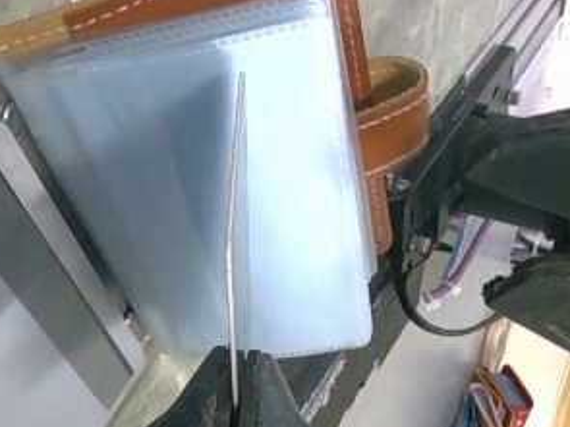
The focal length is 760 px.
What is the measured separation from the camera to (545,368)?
88.0 centimetres

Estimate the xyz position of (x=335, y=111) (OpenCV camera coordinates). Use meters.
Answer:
(0.010, -0.020, 0.154)

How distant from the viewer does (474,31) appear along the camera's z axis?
45.6 cm

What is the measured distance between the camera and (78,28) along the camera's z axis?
0.15 metres

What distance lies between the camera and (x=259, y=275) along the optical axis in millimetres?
175

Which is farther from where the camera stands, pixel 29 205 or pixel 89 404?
pixel 89 404

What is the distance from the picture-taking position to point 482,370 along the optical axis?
0.76 metres

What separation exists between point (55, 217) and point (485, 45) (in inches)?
15.06

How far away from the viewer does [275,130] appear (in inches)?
5.98

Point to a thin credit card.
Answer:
[238,215]

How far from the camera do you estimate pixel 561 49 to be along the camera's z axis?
702 millimetres

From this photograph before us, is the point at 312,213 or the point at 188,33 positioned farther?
the point at 312,213

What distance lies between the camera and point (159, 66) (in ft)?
0.47

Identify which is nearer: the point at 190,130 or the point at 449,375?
the point at 190,130

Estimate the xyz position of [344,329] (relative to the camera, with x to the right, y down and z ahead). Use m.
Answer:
(0.015, 0.030, 0.195)

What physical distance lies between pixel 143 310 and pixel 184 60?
7.2cm

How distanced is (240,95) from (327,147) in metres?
0.03

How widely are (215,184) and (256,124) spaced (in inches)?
0.72
